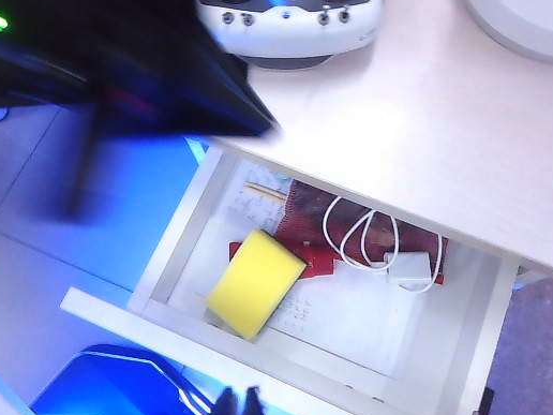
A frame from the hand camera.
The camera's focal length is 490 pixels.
> how far away is the open drawer near <476, 319> from the camera in this shot
(Unit: centimetres) No need to be exact.
52 centimeters.
> what is distance of the sponge near <254, 283> to the camera
(Unit: centimetres) No need to be exact.
53 centimeters.
> 20 centimeters — is the point at <432, 50> closer than that to the camera?
No.
> Checking: how far is the point at <385, 180> from my camera right now? (Unit: centimetres) No need to be exact.
43 centimeters.
